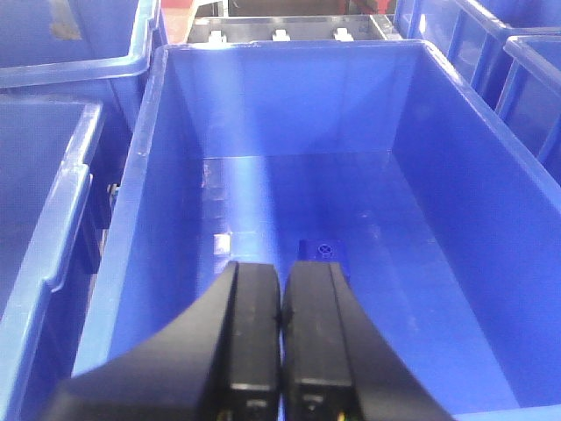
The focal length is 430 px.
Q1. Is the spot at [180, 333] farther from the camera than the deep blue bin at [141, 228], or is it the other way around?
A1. the deep blue bin at [141, 228]

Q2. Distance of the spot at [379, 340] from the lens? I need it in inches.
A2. about 3.3 inches

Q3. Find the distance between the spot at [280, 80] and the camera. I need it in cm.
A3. about 57.0 centimeters

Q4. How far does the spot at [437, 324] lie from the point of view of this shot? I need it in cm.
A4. about 44.2 centimeters

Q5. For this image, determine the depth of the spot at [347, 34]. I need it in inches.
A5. about 40.0 inches

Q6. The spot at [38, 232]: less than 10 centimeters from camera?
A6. no

